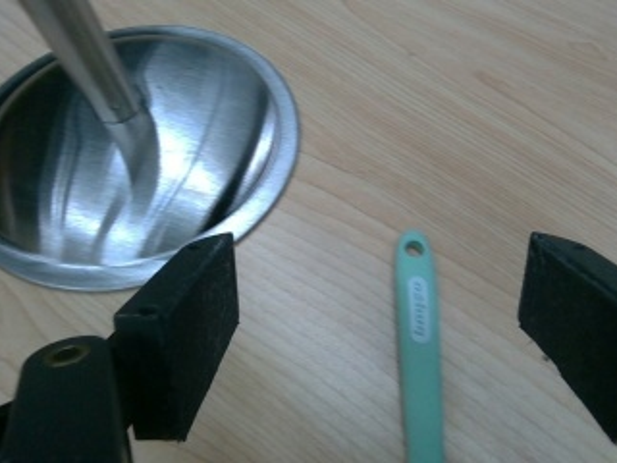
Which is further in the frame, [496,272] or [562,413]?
[496,272]

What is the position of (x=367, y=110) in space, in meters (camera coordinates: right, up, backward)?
(0.029, 0.058, -0.200)

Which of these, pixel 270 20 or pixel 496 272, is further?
pixel 270 20

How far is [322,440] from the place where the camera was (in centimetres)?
13.5

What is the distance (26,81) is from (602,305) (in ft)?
0.818

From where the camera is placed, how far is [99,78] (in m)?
0.162

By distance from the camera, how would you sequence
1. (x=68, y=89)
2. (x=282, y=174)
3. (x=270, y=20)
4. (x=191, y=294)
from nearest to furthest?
(x=191, y=294) < (x=282, y=174) < (x=68, y=89) < (x=270, y=20)

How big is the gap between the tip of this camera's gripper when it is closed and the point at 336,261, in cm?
5.4

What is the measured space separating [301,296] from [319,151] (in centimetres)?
6.9

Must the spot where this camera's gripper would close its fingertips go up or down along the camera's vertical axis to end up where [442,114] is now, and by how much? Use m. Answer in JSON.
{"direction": "up", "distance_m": 0.063}

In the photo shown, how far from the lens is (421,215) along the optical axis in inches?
6.78

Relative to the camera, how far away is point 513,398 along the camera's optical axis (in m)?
0.138

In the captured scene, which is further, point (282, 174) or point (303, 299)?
point (282, 174)

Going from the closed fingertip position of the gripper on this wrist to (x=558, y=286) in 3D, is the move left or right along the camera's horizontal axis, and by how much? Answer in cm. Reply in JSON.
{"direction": "right", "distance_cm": 3.2}

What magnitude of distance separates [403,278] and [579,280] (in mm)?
82

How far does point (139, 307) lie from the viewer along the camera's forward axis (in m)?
0.069

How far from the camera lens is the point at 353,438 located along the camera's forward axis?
0.135 metres

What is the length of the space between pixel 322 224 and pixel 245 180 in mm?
38

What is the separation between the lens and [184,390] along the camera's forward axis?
0.241ft

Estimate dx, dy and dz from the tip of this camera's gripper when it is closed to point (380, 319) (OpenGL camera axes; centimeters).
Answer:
(0.8, -2.6, -4.1)

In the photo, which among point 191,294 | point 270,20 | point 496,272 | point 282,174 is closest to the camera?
point 191,294

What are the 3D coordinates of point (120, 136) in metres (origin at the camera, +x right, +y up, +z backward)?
(-0.079, 0.041, -0.185)

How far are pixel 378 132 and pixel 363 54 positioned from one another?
5.3 cm

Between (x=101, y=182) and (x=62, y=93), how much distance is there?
0.057m

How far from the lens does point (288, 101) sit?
200 mm

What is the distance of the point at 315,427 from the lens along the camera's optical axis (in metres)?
0.137

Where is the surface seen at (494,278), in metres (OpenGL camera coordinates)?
(0.073, -0.019, -0.158)
